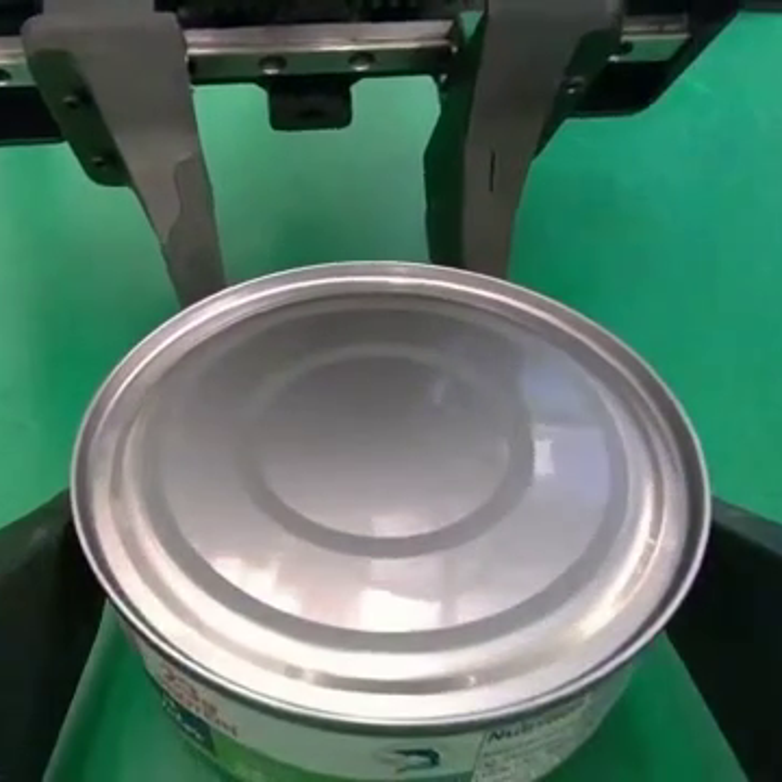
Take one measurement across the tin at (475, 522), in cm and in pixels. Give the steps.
True size ≈ 7.5 cm
Edges: (77, 522), (707, 522)
Size in pixels = 707 − 77 = 630 px
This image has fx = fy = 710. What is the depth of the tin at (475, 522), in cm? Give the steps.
Distance = focal length × true size ÷ size in pixels = 710 × 7.5 ÷ 630 = 8.5 cm
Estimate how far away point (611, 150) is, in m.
0.231
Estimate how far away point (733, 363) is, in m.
0.151
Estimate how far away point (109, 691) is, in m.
0.106
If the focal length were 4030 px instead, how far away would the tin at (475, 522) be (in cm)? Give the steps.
Distance = focal length × true size ÷ size in pixels = 4030 × 7.5 ÷ 630 = 48.0 cm
